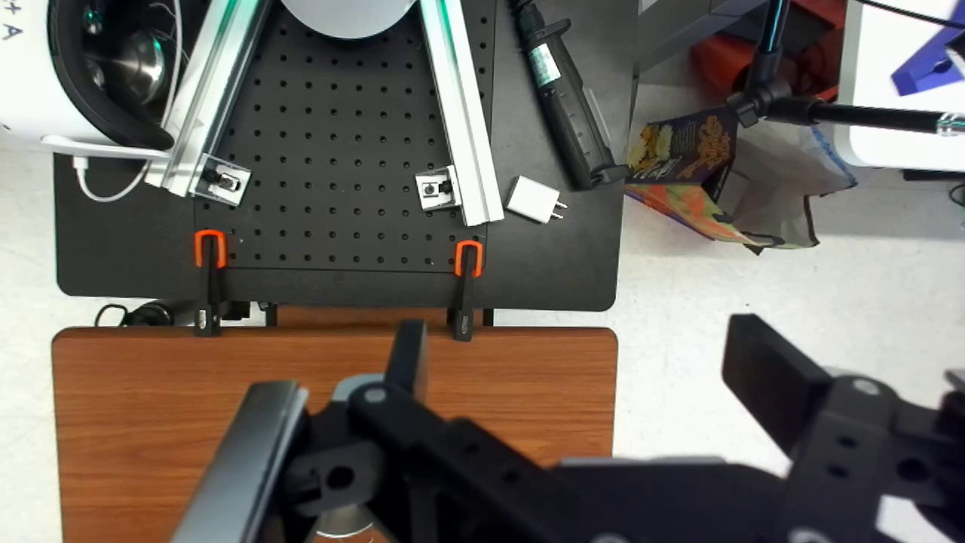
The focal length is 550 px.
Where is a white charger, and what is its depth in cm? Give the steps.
Pixel: (532, 198)
Endpoints: (509, 191), (554, 208)
Apparent span = √((554 − 509)² + (208 − 191)²) = 48 px
True span ≈ 5.2 cm
Distance from the camera = focal length × true span ÷ apparent span = 550 × 5.2 ÷ 48 = 59.6 cm
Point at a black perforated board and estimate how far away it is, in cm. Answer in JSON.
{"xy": [338, 166], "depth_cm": 57.9}
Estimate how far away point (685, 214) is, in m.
1.180
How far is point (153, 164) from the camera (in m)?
0.542
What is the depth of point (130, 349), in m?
0.576
